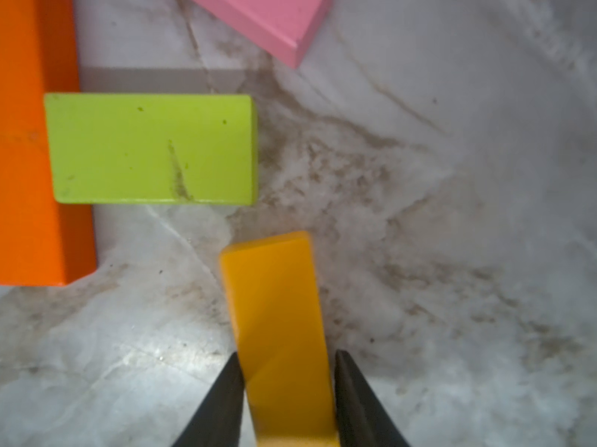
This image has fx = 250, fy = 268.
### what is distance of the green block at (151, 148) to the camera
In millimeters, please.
73 mm.

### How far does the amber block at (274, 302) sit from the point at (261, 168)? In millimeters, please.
42 mm.

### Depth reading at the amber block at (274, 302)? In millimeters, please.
79 mm.

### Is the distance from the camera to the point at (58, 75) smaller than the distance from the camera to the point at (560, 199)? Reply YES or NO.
YES.

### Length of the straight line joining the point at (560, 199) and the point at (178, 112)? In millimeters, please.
133 mm.

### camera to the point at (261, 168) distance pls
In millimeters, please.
88 mm.

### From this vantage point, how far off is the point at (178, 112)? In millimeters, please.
71 mm.

